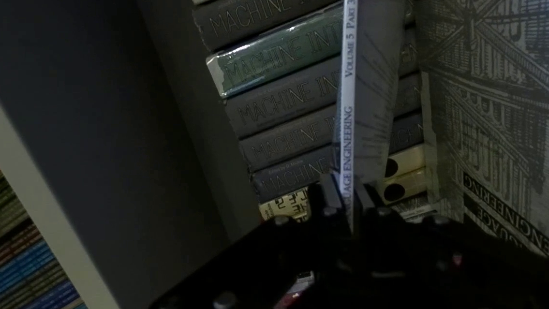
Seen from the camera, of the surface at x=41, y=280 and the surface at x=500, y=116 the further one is the surface at x=41, y=280.
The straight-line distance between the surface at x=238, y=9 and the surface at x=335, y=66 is ten centimetres.
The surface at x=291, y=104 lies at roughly thirty-three centimetres from the camera.
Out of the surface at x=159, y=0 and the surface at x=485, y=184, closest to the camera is the surface at x=485, y=184.
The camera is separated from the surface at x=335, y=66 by thirty-two centimetres.
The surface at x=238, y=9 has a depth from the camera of thirty centimetres.
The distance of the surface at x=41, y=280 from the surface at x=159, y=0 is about thirty-eight centimetres.
